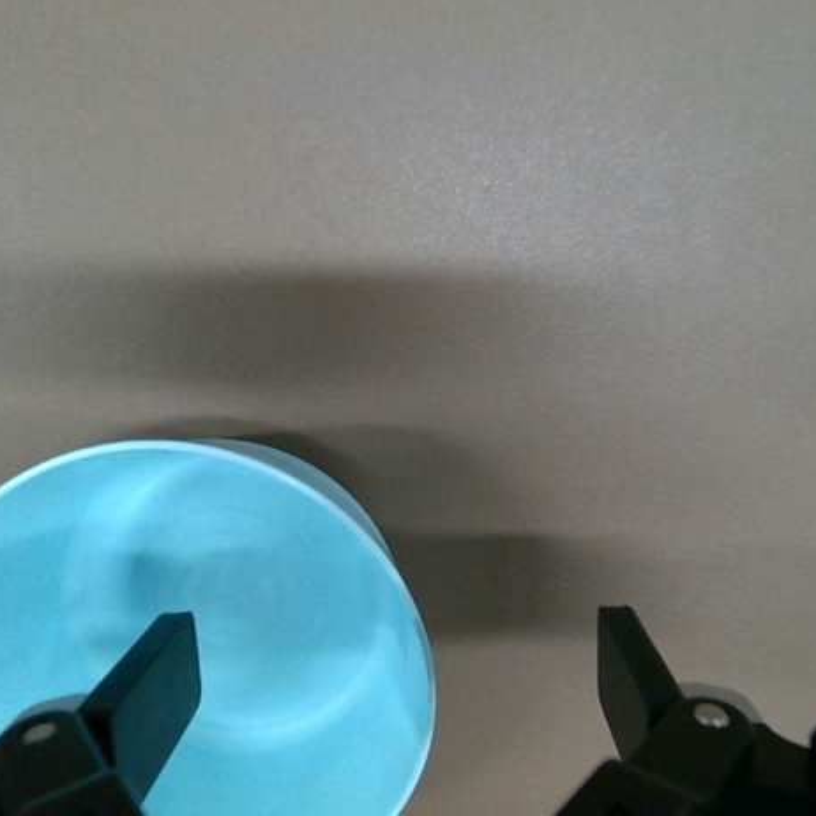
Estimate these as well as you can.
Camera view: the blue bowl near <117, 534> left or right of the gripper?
Confirmed: left.
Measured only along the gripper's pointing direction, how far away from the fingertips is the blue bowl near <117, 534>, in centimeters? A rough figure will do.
Approximately 4 centimeters.
